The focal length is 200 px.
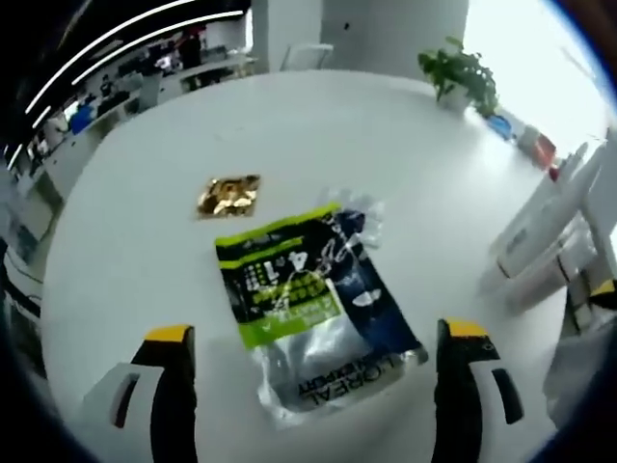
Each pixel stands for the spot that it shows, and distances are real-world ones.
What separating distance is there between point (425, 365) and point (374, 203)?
16.3cm

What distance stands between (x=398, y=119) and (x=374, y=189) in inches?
11.21

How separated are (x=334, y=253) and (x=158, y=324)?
162 millimetres

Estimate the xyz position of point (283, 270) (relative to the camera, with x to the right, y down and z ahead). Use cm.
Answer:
(-2.3, 3.0, 15.4)

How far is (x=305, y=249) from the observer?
167 millimetres

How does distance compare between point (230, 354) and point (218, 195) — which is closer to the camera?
point (230, 354)

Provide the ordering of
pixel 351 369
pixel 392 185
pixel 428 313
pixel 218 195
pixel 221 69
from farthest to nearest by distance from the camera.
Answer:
pixel 221 69
pixel 392 185
pixel 218 195
pixel 428 313
pixel 351 369

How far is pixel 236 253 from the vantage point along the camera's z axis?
0.161m

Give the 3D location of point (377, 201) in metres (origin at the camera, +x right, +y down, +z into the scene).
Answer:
(0.069, -0.032, 0.211)

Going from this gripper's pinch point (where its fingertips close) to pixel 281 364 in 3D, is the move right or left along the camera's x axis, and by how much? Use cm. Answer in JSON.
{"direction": "left", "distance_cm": 1.8}

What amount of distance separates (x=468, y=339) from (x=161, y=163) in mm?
400

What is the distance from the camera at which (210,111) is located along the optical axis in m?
0.385

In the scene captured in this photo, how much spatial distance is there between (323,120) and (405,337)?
355 millimetres

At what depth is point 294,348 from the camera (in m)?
0.119

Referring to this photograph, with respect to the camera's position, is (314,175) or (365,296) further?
(314,175)

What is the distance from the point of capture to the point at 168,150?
0.276 meters

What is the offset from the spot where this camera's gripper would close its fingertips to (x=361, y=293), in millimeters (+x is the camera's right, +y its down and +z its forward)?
(39, -3, 23)

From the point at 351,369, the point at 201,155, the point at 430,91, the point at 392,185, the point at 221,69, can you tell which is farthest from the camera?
the point at 221,69

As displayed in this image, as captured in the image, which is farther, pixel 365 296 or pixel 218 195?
pixel 218 195

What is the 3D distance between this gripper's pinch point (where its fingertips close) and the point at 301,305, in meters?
0.016

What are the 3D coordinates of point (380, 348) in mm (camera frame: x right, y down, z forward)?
(47, 83, 122)

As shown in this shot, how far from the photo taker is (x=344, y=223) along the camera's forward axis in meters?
0.187

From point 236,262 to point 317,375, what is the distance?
0.105 m

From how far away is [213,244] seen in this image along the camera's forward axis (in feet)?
0.555

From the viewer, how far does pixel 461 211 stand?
0.697 ft

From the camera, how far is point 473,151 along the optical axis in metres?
0.345

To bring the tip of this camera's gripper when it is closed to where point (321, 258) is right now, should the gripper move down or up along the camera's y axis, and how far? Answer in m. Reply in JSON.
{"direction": "up", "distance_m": 0.028}
